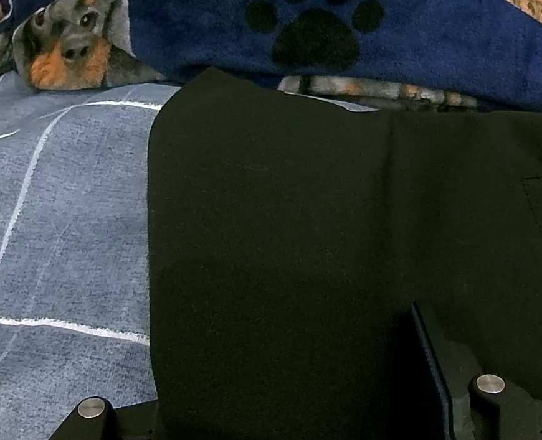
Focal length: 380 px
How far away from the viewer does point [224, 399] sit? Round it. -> around 9 cm
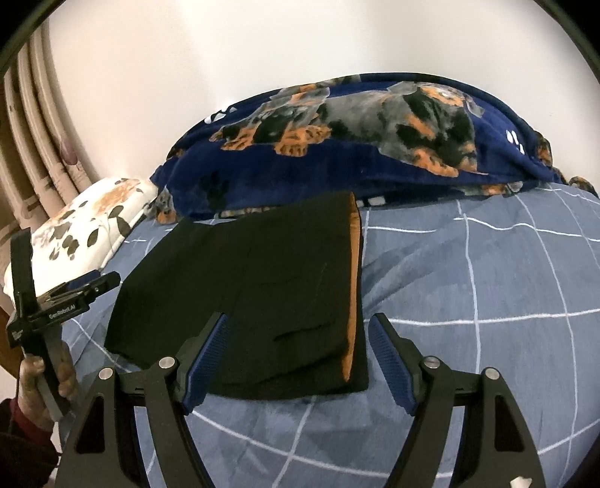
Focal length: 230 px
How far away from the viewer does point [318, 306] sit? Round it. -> around 17 cm
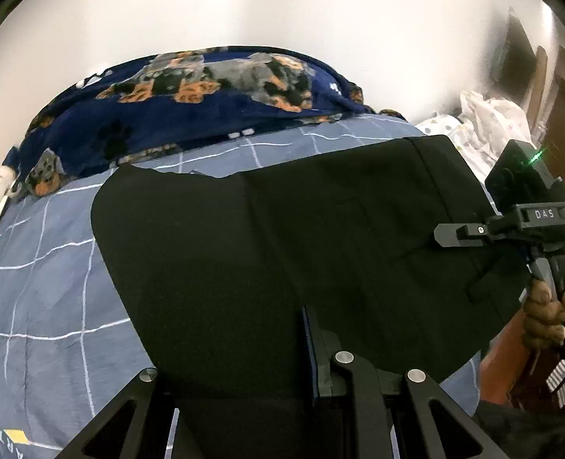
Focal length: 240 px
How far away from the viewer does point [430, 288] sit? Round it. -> around 13 cm
